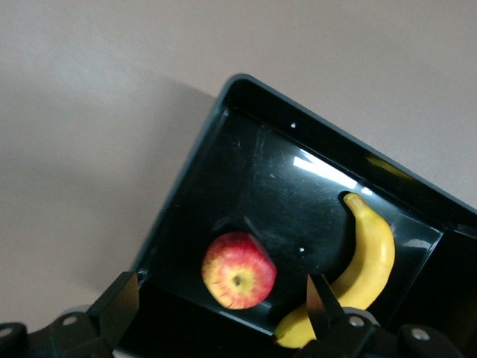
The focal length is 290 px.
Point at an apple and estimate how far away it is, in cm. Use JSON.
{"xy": [239, 271], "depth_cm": 26.7}
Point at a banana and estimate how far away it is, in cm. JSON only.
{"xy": [363, 280], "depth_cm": 30.8}
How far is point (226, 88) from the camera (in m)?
0.209
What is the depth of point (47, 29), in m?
0.286
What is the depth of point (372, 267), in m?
0.306
